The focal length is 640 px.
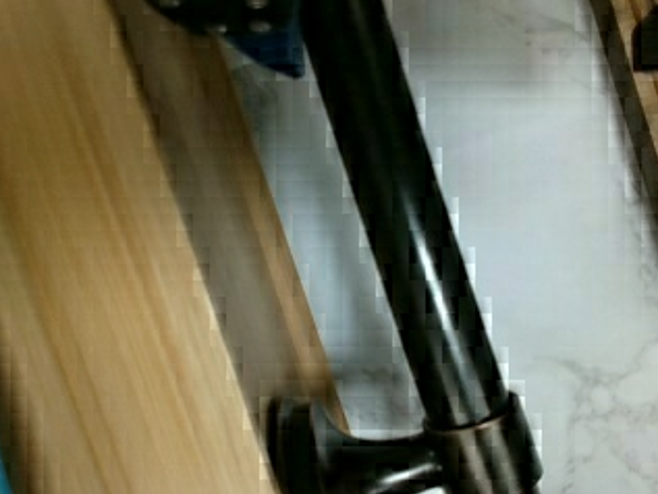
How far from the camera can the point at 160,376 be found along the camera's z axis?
0.383 ft

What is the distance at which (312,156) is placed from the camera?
244 millimetres

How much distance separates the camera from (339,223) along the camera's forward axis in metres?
0.245

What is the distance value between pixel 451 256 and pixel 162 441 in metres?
0.079

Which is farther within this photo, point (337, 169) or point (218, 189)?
point (337, 169)

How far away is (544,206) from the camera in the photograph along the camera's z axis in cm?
23.9

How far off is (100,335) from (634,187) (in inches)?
7.82

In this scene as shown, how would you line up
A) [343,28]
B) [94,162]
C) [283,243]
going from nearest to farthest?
1. [94,162]
2. [343,28]
3. [283,243]

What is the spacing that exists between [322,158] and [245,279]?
9.1 cm

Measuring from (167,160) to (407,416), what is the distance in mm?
165

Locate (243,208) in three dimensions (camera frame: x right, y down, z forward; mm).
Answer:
(-25, -12, 192)

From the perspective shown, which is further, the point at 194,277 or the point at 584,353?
the point at 584,353

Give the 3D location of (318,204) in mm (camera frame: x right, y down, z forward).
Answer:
(-4, -16, 244)

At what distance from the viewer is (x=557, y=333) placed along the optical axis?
0.794 feet

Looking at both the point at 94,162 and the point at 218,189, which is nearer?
the point at 94,162

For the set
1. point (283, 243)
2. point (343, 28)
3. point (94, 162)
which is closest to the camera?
point (94, 162)

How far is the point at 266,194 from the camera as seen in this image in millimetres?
232

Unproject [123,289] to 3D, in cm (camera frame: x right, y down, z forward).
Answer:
(-3.7, 0.8, 11.6)

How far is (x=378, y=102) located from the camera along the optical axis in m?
0.153

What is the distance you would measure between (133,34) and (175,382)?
67 millimetres

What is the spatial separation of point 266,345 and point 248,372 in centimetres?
3.7

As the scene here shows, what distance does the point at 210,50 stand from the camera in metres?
0.213

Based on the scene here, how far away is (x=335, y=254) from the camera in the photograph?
9.63 inches
